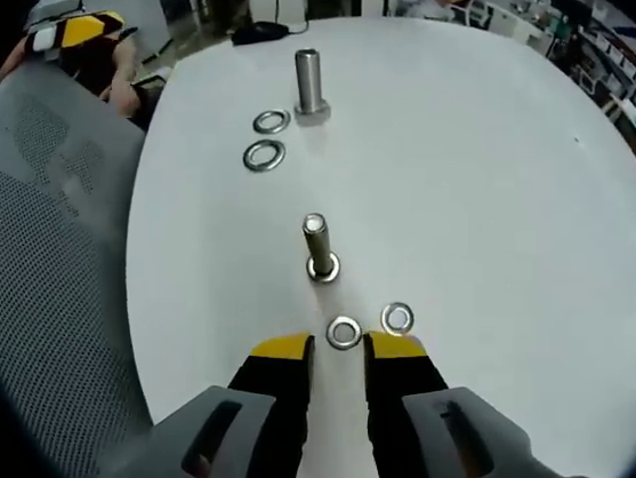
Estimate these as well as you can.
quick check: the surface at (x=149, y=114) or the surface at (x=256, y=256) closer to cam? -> The surface at (x=256, y=256)
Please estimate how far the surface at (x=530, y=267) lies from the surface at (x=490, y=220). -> Roughly 0.051 meters
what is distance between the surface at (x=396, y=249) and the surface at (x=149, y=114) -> Roughly 0.710 meters
